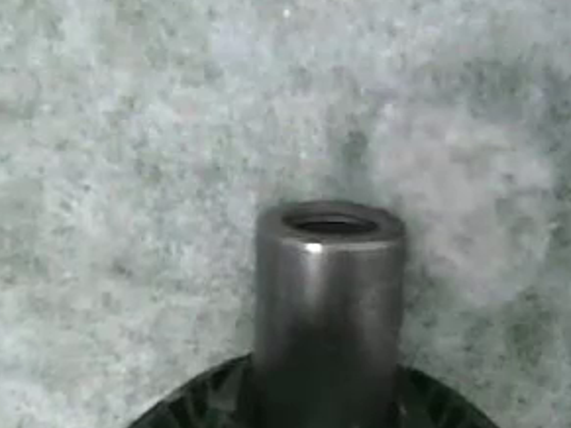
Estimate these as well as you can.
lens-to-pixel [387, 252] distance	11 cm
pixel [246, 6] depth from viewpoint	13 cm
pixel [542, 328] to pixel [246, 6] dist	6 cm
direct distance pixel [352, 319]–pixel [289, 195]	3 cm
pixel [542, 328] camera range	13 cm
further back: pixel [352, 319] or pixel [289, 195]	Pixel [289, 195]
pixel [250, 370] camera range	12 cm
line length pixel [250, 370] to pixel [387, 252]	3 cm
